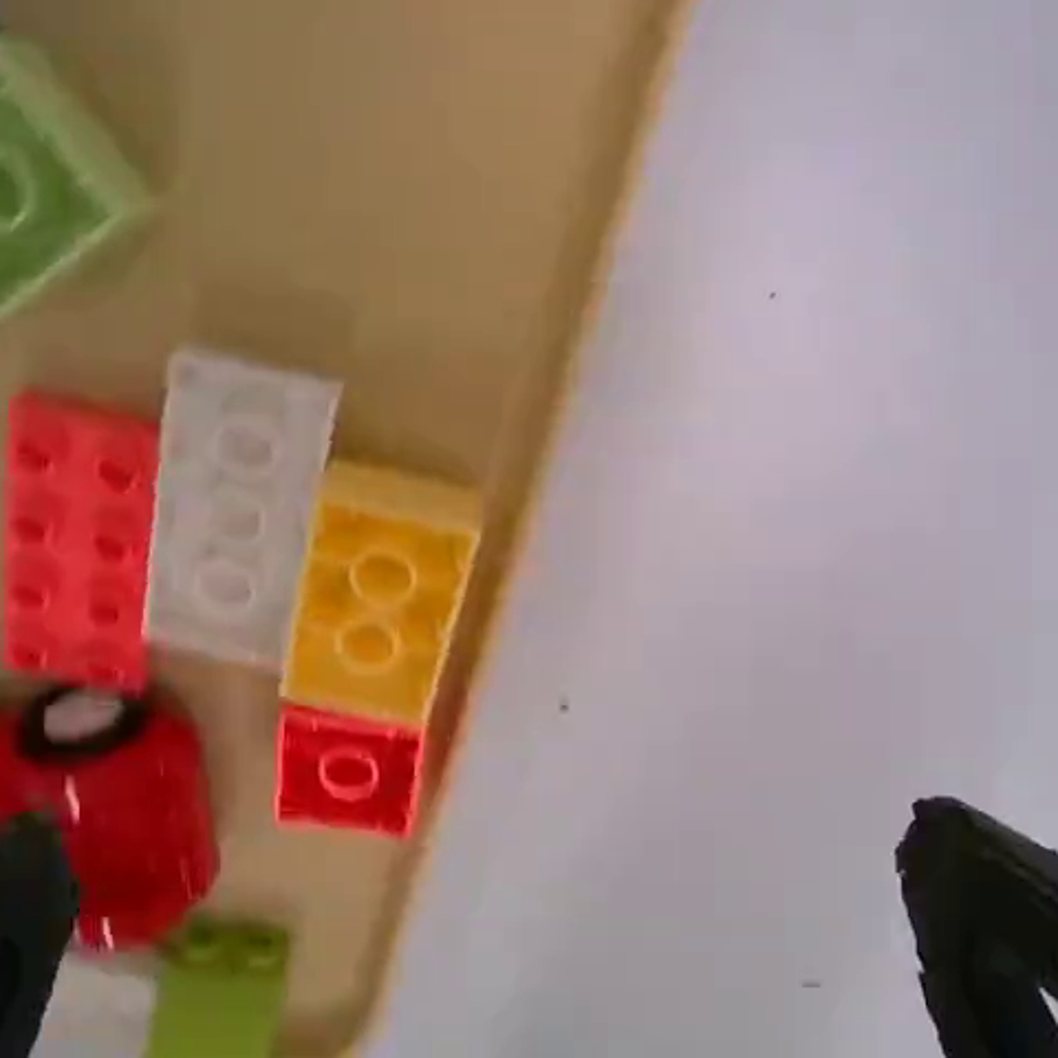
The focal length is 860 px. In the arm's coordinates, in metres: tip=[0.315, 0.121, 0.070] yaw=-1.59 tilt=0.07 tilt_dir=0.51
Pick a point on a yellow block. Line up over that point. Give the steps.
Yellow block: pixel (371, 585)
Where the gripper would land: (503, 530)
Gap right in the image ≈ -0.024 m
Gap up in the image ≈ -0.002 m
Image right, in the arm's axes = (cos(yaw), sin(yaw)) = (cos(-1.59), sin(-1.59)) = (-0.019, -1.000)
Image up, in the arm's axes = (-sin(yaw), cos(yaw)) = (1.000, -0.019)
Move = gap right · image right + gap up · image up = -0.024 · (-0.019, -1.000) + (-0.002) · (1.000, -0.019) = (-0.002, 0.024) m
Target = tip + move = (0.315, 0.121) + (-0.002, 0.024) = (0.313, 0.145) m
Length of the move = √((-0.002)² + 0.024²) = 0.024 m
Already lined up (within 0.02 m)? 0.024 ≥ 0.02, so no
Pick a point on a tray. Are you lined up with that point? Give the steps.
Tray: pixel (426, 331)
Where the gripper would land: (503, 530)
Gap right in the image ≈ -0.015 m
Gap up in the image ≈ 0.041 m
Image right, in the arm's axes = (cos(yaw), sin(yaw)) = (cos(-1.59), sin(-1.59)) = (-0.019, -1.000)
Image up, in the arm's axes = (-sin(yaw), cos(yaw)) = (1.000, -0.019)
Move = gap right · image right + gap up · image up = -0.015 · (-0.019, -1.000) + 0.041 · (1.000, -0.019) = (0.041, 0.014) m
Target = tip + move = (0.315, 0.121) + (0.041, 0.014) = (0.356, 0.135) m
Length of the move = √(0.041² + 0.014²) = 0.043 m
Lined up (within 0.02 m)? 0.043 ≥ 0.02, so no
